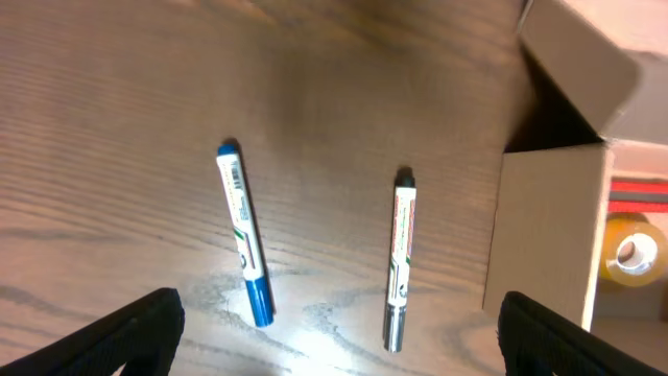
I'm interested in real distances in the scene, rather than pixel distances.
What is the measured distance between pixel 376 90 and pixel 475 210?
0.415 ft

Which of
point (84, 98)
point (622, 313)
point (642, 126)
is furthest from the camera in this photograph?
point (622, 313)

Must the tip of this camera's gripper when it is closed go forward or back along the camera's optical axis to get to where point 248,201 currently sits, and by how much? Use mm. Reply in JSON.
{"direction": "forward", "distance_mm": 156}

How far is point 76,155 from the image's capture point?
0.804 feet

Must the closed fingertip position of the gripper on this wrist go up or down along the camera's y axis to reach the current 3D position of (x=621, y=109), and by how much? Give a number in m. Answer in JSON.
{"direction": "up", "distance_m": 0.075}

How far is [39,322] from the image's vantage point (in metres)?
0.251

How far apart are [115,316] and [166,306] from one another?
16 millimetres

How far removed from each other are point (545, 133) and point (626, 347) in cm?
17.4

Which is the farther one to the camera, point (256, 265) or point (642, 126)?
point (256, 265)

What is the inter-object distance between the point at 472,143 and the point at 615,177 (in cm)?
12.7

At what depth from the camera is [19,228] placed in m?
0.245

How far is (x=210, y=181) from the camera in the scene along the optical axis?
0.839ft

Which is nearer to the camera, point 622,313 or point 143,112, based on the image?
point 143,112

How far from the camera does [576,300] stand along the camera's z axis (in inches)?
7.38

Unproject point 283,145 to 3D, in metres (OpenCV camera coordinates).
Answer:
(-0.040, -0.033, 0.259)

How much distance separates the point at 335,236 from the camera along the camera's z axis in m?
0.268

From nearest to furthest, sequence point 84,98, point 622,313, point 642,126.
point 642,126, point 84,98, point 622,313

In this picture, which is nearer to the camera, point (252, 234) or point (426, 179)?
point (252, 234)

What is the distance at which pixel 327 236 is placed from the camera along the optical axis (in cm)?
26.7

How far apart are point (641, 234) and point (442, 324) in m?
0.180

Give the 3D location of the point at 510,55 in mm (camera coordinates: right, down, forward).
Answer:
(141, -107, 270)

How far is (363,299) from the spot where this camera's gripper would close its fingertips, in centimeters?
18.9

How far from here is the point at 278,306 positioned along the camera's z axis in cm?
26.8

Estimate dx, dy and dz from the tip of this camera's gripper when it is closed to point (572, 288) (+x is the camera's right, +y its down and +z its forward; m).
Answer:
(0.136, 0.023, 0.096)

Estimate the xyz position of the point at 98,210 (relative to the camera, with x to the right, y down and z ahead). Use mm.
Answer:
(-176, 16, 249)

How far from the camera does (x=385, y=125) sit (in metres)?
0.266

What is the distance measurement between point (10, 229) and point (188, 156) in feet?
0.452
